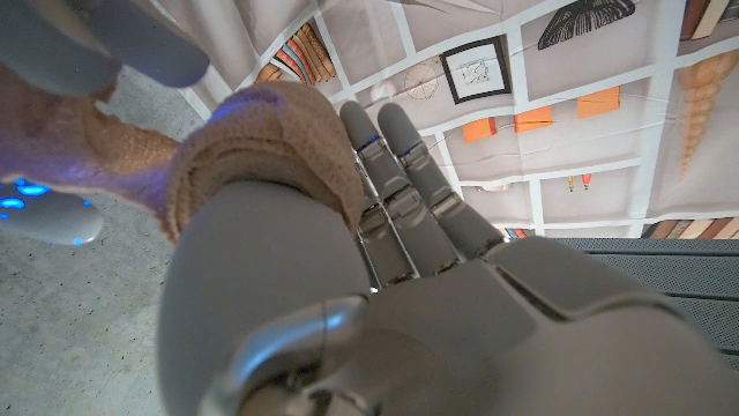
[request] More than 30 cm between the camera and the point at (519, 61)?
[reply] yes
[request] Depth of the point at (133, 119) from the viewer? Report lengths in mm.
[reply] I'd say 724 mm.
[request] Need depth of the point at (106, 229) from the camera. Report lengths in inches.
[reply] 26.8 in from the camera.
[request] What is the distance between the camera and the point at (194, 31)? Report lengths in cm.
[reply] The camera is 63.4 cm from the point at (194, 31).
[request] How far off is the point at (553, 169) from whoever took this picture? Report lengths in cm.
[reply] About 55.5 cm.
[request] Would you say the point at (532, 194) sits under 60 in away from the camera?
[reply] yes
